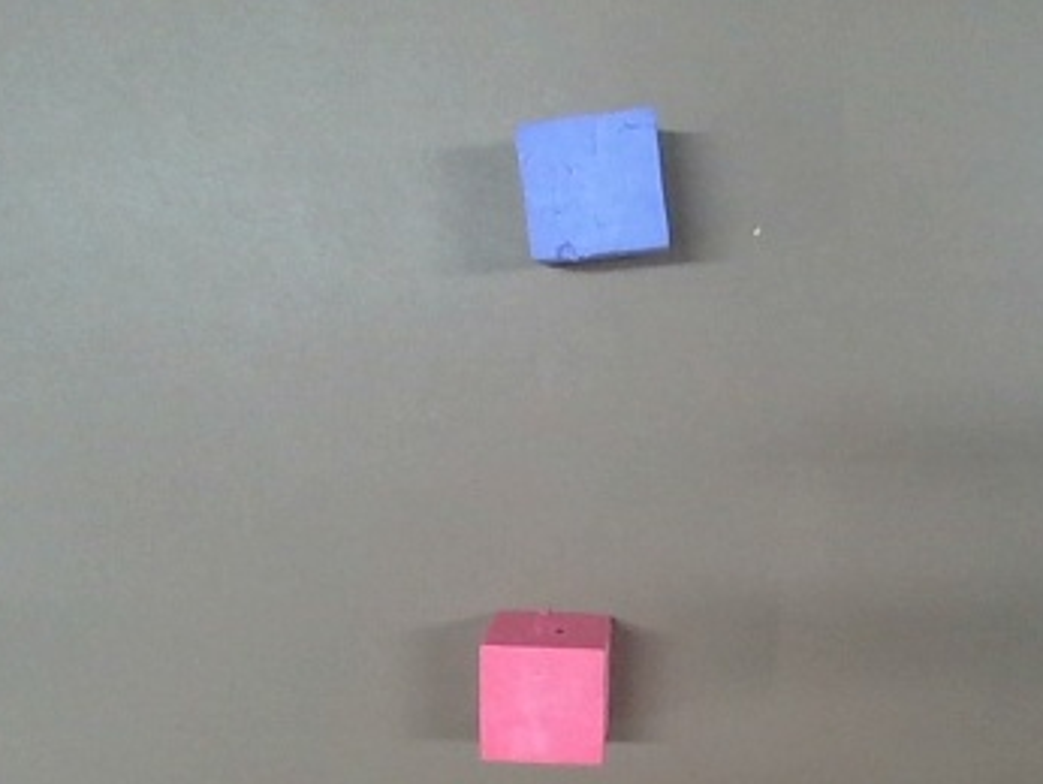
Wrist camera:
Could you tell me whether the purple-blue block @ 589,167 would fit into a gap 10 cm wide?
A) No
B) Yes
B
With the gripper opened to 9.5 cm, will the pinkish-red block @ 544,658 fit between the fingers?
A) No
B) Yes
B
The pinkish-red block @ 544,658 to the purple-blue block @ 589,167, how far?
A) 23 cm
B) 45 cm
A
